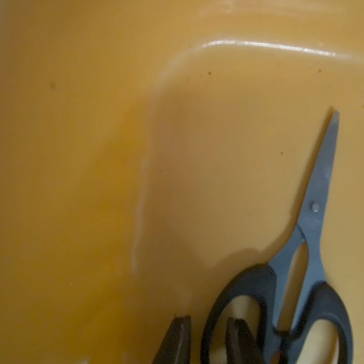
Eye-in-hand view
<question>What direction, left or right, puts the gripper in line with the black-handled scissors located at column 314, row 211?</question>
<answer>right</answer>
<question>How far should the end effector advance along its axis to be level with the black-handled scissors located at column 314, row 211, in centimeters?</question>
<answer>2.3</answer>
